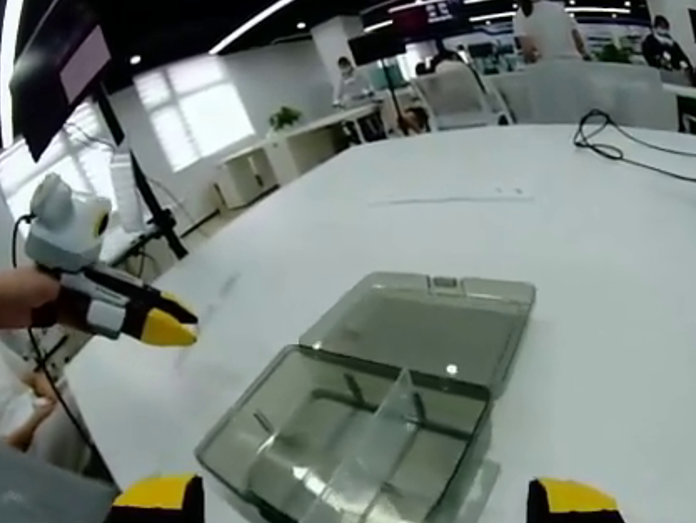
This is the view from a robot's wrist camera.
What's the depth to the spot at pixel (x=533, y=264) (centimeters)?

32.8

For the spot at pixel (x=279, y=101) and the spot at pixel (x=635, y=421), how much farther from the camera is the first (centimeters)?

541.1

What's the straight distance from the spot at pixel (x=306, y=127) over to the spot at pixel (x=279, y=101) (centimeters)?

226.0

